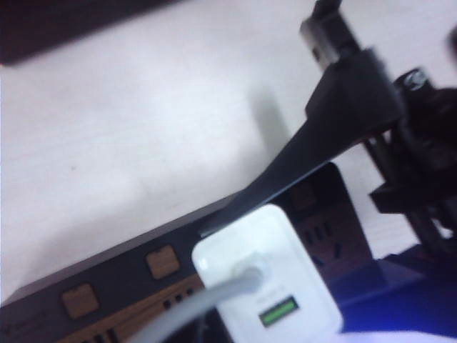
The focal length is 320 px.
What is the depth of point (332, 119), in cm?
11.5
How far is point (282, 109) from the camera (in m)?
0.208
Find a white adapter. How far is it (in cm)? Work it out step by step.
Location: (293, 309)
Edges: (219, 313), (312, 262)
Size in the image = sqrt((312 - 219)^2 + (313 - 262)^2) = 106 px
True size ≈ 3.1 cm
Distance from the camera = focal length * true size / size in the image = 320 * 3.1 / 106 = 9.4 cm
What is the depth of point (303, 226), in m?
0.174
